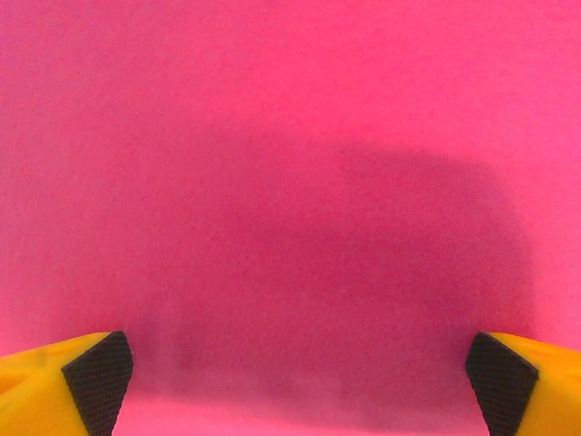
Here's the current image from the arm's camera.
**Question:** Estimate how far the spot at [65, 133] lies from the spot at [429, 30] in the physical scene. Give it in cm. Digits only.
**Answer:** 9.4

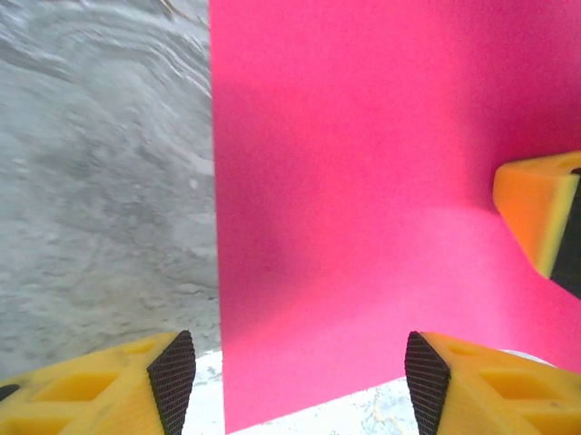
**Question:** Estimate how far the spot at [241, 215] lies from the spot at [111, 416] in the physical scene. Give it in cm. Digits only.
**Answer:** 6.4

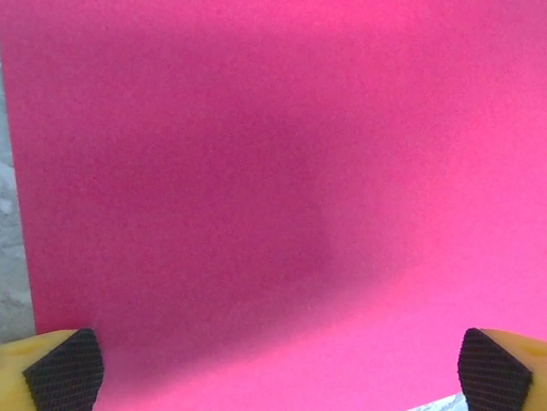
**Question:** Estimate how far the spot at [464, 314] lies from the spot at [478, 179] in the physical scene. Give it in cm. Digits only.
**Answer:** 4.4

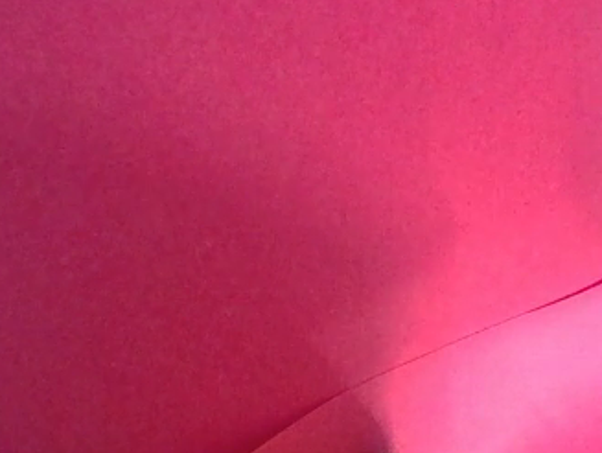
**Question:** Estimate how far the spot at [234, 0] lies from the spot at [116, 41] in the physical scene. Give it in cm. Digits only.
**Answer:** 1.1

